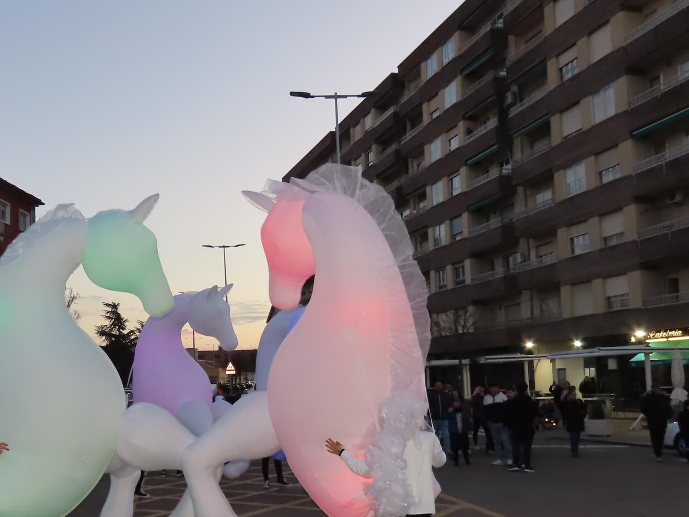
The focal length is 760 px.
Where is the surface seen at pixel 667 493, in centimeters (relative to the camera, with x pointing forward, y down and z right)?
(1135, 340, 460)

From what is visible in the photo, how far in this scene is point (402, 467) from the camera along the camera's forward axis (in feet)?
14.7

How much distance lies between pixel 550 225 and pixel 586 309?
13.6ft

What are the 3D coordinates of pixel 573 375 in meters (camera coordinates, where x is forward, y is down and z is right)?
(33.27, 5.03, 9.56)

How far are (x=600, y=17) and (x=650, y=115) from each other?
16.9 feet

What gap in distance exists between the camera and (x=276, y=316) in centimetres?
719

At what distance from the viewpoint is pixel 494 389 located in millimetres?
18115

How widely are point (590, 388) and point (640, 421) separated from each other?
6.73 meters

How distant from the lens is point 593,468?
14.4 m

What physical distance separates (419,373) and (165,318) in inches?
116

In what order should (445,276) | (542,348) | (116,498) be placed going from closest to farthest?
(116,498), (542,348), (445,276)

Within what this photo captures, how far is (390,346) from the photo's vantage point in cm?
473

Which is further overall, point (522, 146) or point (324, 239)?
point (522, 146)

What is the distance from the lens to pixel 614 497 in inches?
430

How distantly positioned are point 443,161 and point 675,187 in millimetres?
16328

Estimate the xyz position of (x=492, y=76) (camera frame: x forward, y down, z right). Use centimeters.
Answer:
(3929, -881, 710)

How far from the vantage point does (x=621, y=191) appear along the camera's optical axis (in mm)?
30259

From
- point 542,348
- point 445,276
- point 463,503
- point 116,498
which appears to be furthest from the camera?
point 445,276

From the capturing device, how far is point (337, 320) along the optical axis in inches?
184

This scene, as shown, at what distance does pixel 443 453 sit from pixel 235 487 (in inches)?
328

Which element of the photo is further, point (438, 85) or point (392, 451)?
point (438, 85)

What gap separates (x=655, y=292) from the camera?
2954 cm

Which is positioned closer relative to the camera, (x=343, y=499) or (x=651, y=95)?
(x=343, y=499)
